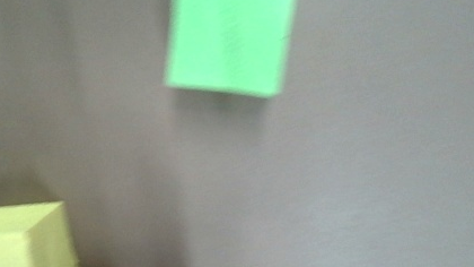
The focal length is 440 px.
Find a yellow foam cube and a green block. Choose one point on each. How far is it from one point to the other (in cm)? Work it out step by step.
Yellow foam cube: pixel (11, 259), depth ~ 27.6 cm
Green block: pixel (231, 18), depth ~ 22.6 cm
Gap in the image plane ~ 19.2 cm
Depth gap = 27.6 - 22.6 = 5.0 cm
Distance = sqrt(gap in the image plane**2 + depth gap**2) = sqrt(19.2**2 + 5.0**2) = 19.8 cm
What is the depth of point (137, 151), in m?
0.312
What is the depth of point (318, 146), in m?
0.301
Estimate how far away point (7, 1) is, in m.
0.288
